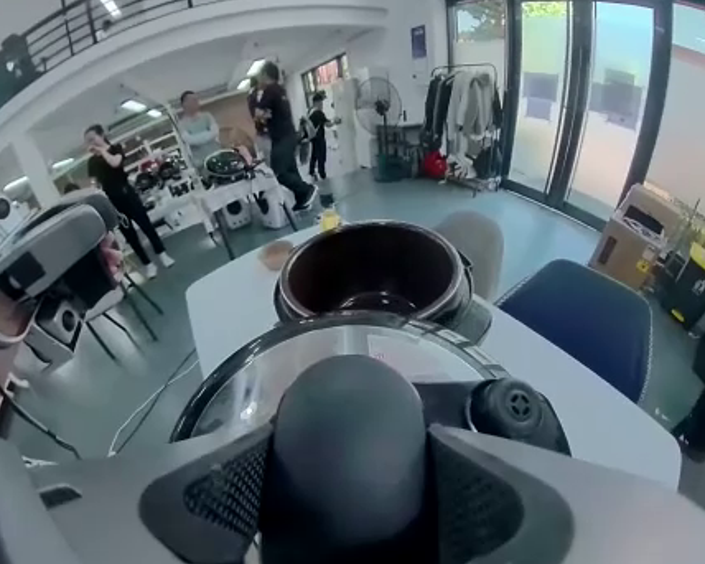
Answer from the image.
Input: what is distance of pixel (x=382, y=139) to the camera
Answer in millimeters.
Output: Approximately 4852 millimeters
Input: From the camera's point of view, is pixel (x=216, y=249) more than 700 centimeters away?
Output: No
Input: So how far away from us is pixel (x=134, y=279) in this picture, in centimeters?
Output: Approximately 287.7 centimeters
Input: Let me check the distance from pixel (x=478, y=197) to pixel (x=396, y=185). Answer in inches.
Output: Approximately 57.8 inches
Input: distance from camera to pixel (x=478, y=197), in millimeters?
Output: Approximately 3700 millimeters
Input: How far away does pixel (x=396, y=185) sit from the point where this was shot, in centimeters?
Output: Approximately 444.0 centimeters
